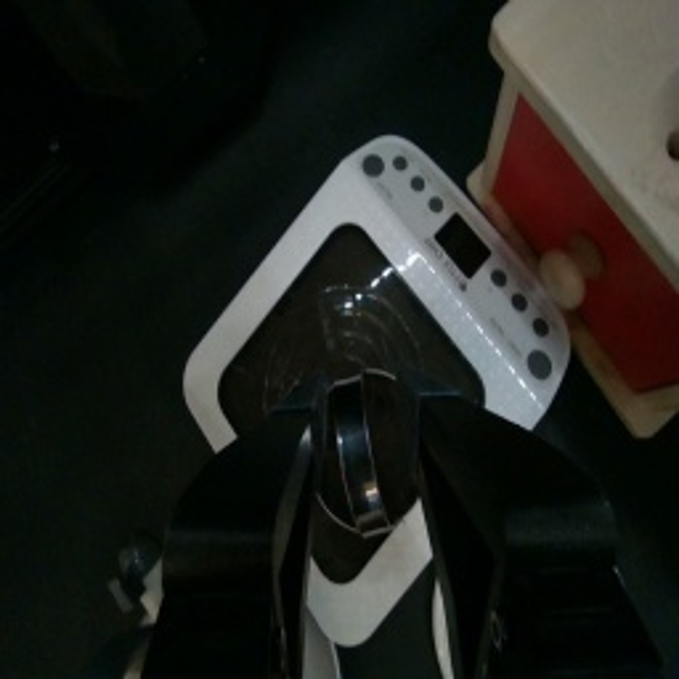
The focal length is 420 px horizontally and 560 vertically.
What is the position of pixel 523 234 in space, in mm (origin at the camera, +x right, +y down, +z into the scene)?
(102, -44, 230)

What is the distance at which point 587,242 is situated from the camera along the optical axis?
18.2cm

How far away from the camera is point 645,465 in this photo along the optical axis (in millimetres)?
213

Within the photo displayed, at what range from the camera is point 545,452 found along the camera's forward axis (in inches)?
3.31

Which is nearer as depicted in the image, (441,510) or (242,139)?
(441,510)

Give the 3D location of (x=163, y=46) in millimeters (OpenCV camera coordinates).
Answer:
(-120, -151, 283)

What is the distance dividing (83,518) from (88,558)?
0.062 ft

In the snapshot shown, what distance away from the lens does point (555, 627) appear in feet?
0.21

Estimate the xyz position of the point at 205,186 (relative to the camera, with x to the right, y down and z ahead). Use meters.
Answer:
(-0.093, -0.080, 0.289)

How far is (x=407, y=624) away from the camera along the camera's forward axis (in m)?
0.21

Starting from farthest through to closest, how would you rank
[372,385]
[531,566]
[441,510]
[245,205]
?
[245,205] → [372,385] → [441,510] → [531,566]

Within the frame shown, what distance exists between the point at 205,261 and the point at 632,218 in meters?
0.23

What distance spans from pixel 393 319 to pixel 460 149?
0.10 meters

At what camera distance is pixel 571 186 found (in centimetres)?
17.5

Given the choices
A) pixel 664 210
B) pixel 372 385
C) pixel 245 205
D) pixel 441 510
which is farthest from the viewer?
pixel 245 205

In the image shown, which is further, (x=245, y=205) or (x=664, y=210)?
(x=245, y=205)

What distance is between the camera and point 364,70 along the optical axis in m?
0.28

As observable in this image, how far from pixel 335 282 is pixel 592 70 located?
136 millimetres

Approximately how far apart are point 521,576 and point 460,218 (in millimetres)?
183

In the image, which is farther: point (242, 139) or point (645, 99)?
point (242, 139)

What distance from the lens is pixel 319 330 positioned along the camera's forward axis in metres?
0.23

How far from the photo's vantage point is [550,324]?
8.38 inches

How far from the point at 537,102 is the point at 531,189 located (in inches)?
2.04
